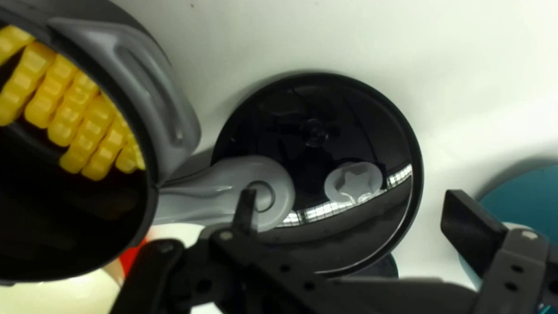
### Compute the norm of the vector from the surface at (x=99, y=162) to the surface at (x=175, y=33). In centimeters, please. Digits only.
8.3

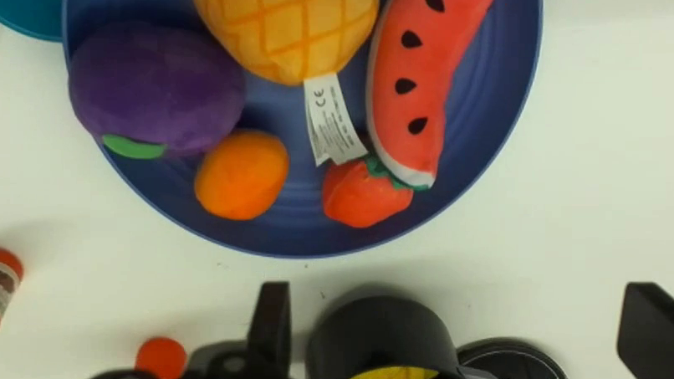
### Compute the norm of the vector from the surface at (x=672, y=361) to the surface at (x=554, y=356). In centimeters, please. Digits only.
38.4

